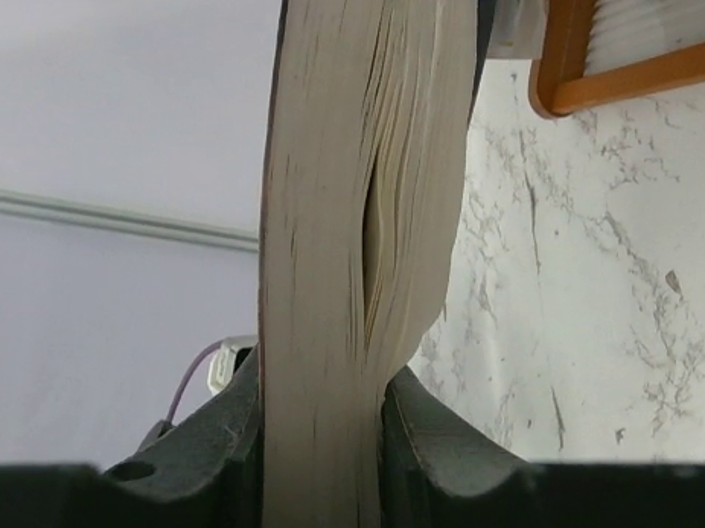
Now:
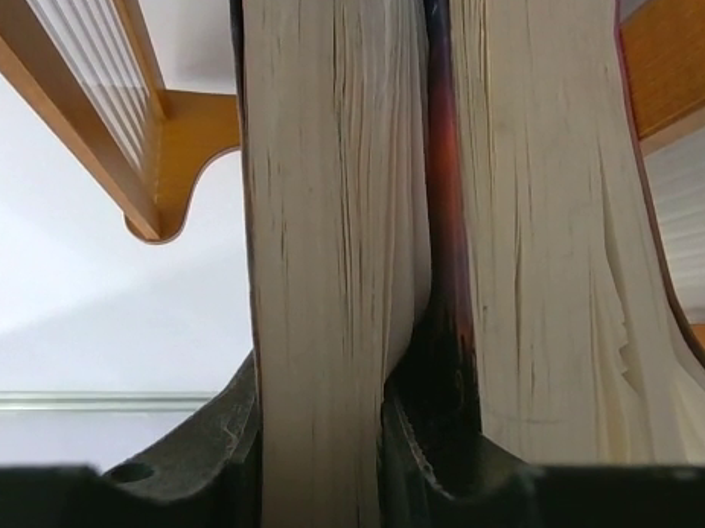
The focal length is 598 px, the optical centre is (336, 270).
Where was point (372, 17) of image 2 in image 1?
moved
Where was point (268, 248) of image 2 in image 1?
moved
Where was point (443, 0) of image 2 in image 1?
moved
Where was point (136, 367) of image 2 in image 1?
[53, 158]
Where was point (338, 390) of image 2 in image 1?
moved
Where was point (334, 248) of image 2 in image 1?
moved
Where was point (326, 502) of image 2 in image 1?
moved
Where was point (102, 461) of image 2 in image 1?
out of view
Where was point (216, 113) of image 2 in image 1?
out of view
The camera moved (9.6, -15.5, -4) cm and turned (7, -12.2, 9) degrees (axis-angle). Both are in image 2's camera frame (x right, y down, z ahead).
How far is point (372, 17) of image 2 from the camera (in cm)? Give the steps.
Same point in image 1: it moved, so can't triangulate
Depth by eye ≈ 9.9 cm
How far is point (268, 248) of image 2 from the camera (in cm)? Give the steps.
Same point in image 1: it moved, so can't triangulate
Depth by eye ≈ 9.7 cm
